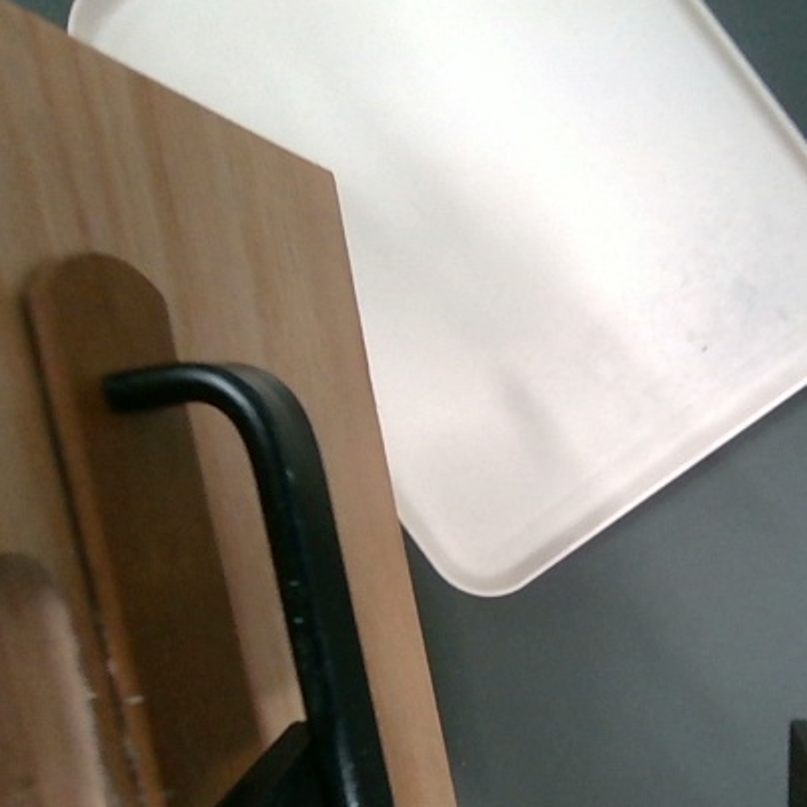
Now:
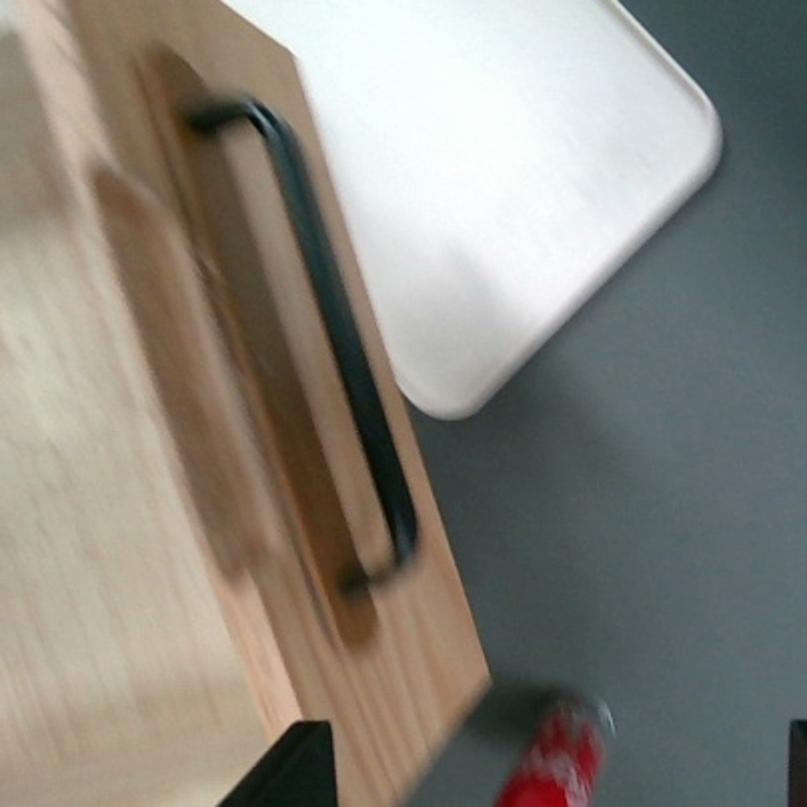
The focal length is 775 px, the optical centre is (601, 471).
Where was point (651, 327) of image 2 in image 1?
[760, 522]
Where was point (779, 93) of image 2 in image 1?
out of view
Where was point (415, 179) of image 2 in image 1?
[479, 291]
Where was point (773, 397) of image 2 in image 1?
out of view
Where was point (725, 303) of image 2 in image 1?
out of view
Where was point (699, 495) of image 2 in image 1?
hidden
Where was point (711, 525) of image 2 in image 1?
hidden
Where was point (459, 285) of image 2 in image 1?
[519, 432]
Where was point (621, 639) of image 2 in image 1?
out of view
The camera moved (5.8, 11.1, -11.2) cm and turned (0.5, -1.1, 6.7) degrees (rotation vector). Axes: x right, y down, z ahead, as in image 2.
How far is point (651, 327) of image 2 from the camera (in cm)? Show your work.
Same point in image 1: (760, 522)
Lens distortion: small
Without the rotation = (760, 522) rotated by (-0.5, 1.1, -6.7) degrees = (781, 509)
Shift in y = 509 - 327 = 182 px
Pixels from centre = 509 - 471 = 38 px
Depth = (focal length * move down - pixels from centre * move ahead) / shift = (775 * 11.1 - 38 * (-11.2)) / 182 = (8602.5 - (-425.6)) / 182 = 9028.1 / 182 = 49.6 cm
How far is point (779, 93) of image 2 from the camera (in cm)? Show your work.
Same point in image 1: out of view, so can't triangulate
Depth ~ 45.7 cm
